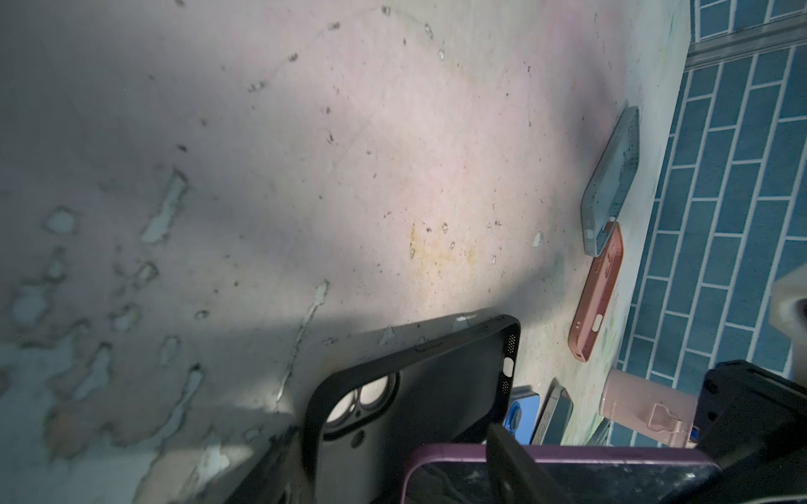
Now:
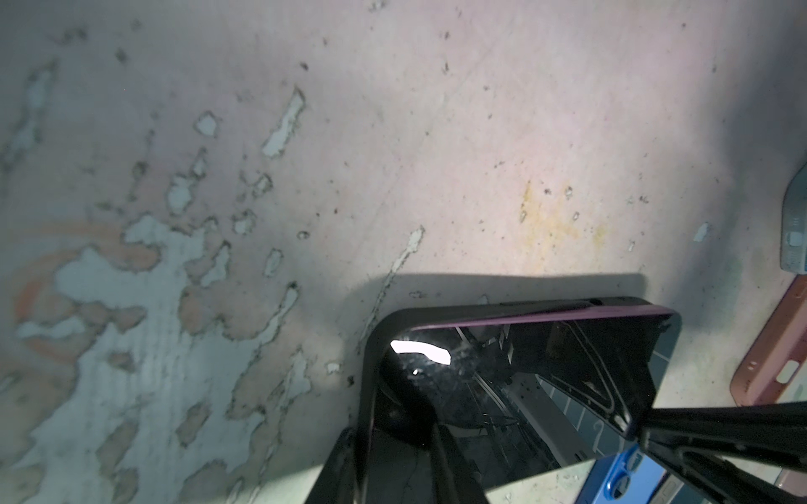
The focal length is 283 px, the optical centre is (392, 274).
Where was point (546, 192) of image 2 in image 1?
[428, 230]
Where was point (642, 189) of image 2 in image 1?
[495, 216]
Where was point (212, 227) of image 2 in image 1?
[83, 332]
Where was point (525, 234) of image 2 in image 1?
[416, 267]
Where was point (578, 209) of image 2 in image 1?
[453, 239]
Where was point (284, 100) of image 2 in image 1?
[162, 183]
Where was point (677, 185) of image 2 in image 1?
[517, 209]
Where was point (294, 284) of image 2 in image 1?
[197, 365]
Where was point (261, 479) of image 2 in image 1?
out of view
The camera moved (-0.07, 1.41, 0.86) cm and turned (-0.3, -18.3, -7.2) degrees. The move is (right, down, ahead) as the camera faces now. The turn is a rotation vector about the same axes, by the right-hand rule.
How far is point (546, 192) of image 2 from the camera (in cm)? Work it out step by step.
Same point in image 1: (428, 230)
Lens distortion: small
Without the rotation = (428, 230) rotated by (0.3, 18.3, 7.2) degrees = (533, 235)
Shift in y = 235 - 192 = 43 px
Pixels from centre = 235 - 274 = -39 px
Depth = (focal length × move down - pixels from centre × move ahead) / shift = (283 × 1.41 - (-39) × 0.86) / 43 = (399.03 - (-33.54)) / 43 = 432.57 / 43 = 10.1 cm
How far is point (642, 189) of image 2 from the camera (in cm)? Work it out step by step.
Same point in image 1: (495, 216)
Lens distortion: small
Without the rotation = (495, 216) rotated by (0.3, 18.3, 7.2) degrees = (624, 225)
Shift in y = 225 - 189 = 36 px
Pixels from centre = 225 - 274 = -49 px
Depth = (focal length × move down - pixels from centre × move ahead) / shift = (283 × 1.41 - (-49) × 0.86) / 36 = (399.03 - (-42.14)) / 36 = 441.17 / 36 = 12.3 cm
